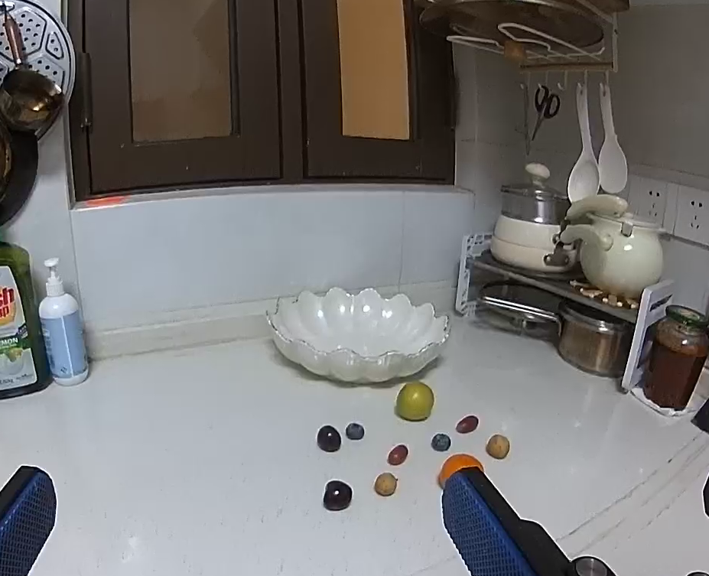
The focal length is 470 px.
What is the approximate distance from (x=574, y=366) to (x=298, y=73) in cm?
71.3

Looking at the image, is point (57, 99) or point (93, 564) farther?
point (57, 99)

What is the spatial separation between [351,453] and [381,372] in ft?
0.497

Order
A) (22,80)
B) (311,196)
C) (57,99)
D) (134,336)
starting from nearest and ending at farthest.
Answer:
(22,80), (57,99), (134,336), (311,196)

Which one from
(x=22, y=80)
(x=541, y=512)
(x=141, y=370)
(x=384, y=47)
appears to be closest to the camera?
(x=541, y=512)

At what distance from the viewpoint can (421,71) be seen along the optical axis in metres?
0.927

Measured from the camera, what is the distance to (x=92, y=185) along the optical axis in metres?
0.685

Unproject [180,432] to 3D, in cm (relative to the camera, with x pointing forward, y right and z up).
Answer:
(51.1, -20.2, -17.1)

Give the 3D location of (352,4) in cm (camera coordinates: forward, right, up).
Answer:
(83.3, 2.7, 57.1)

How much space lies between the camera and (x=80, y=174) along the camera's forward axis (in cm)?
66.7

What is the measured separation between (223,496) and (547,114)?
859 mm

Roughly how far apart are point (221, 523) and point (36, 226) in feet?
1.745

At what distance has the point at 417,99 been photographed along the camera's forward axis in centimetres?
94.0

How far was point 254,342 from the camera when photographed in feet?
2.567

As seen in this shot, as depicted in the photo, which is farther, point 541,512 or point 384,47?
point 384,47

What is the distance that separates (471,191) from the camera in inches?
38.99

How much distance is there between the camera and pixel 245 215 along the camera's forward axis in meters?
0.762

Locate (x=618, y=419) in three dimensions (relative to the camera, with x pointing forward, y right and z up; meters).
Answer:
(0.596, 0.399, -0.175)

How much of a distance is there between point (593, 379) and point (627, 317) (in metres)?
0.126

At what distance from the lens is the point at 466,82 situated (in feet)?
3.080

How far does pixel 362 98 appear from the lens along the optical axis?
896mm

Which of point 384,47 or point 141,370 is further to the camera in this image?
point 384,47

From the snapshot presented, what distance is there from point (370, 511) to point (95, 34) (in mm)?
804
